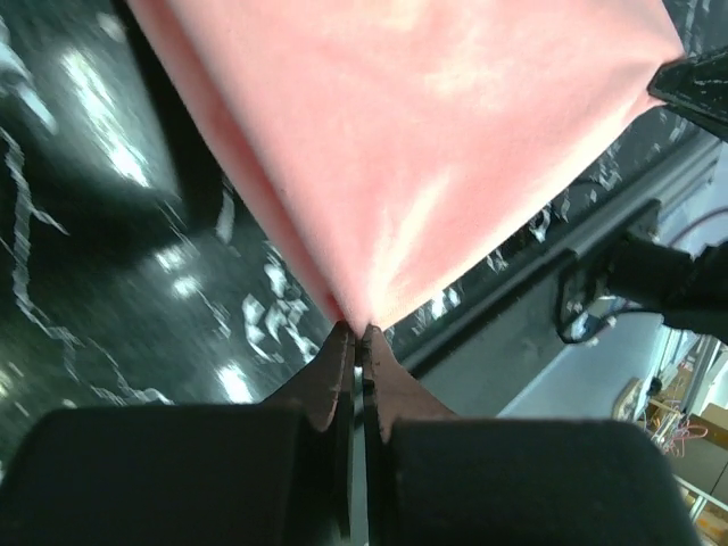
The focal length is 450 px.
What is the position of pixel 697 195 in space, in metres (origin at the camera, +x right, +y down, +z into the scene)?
(0.458, -0.113, 0.604)

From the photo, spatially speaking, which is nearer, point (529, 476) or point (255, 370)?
point (529, 476)

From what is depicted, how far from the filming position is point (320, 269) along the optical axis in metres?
0.145

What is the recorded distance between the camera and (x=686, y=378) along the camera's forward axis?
1192mm

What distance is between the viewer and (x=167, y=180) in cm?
15.9

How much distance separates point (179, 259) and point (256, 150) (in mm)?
60

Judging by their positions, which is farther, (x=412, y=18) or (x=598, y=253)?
(x=598, y=253)

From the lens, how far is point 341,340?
0.122m

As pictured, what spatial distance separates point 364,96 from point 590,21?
13.4 cm

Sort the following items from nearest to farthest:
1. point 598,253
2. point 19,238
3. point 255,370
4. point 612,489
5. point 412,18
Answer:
1. point 612,489
2. point 19,238
3. point 412,18
4. point 255,370
5. point 598,253

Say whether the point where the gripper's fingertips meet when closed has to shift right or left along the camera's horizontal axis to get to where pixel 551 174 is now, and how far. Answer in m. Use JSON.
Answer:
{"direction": "right", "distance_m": 0.085}

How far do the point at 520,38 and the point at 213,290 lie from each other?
0.177 metres

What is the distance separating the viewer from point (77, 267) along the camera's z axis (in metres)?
0.150

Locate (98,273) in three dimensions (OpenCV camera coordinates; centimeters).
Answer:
(-9.4, -0.1, 15.5)

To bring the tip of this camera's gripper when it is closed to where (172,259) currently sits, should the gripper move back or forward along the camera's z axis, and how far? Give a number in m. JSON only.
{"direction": "forward", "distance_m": 0.021}

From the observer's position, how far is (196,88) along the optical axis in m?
0.139

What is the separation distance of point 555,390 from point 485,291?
23.8 cm

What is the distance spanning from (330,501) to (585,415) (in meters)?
0.665

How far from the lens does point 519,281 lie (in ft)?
1.218

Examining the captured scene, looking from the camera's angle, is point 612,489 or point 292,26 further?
point 292,26

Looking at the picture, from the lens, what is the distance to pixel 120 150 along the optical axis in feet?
0.480

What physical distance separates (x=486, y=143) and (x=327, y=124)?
0.240 feet

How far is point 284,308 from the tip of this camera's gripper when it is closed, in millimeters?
75

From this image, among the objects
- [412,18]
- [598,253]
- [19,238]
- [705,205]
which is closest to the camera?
[19,238]

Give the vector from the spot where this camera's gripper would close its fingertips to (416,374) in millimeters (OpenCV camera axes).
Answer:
(38, 49, 160)

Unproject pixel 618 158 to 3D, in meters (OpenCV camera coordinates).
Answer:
(0.232, -0.109, 0.404)

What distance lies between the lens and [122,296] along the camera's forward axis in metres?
0.163
